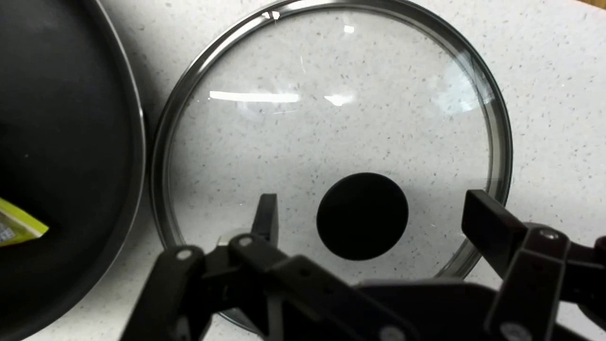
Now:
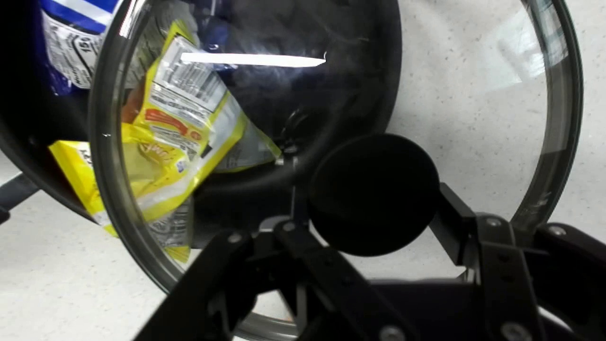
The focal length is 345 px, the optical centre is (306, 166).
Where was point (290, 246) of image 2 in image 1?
on the gripper
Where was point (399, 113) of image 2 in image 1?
[213, 176]
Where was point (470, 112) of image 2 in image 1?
[305, 174]
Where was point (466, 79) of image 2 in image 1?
[291, 135]
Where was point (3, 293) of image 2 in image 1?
out of view
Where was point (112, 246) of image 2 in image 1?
out of view
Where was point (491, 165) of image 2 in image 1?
hidden
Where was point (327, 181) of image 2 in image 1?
moved
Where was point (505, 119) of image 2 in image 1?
hidden
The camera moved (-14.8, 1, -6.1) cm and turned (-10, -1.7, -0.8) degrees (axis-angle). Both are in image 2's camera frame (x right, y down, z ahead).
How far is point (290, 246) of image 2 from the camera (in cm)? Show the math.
In image 1: it moves with the camera, so can't triangulate
Depth ≈ 10.8 cm
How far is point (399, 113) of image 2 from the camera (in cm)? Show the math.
In image 1: (213, 176)
Lens distortion: small
Without the rotation = (213, 176) rotated by (10, 1.7, 0.8) degrees = (223, 114)
Parallax in x = 223 − 399 = -176 px
Pixels from centre = 223 − 306 = -83 px
Depth = (focal length × move right − pixels from centre × move ahead) ÷ parallax = (345 × (-14.8) − (-83) × (-6.1)) ÷ (-176) = (-5106 − 506.3) ÷ (-176) = -5612.3 ÷ (-176) = 31.9 cm
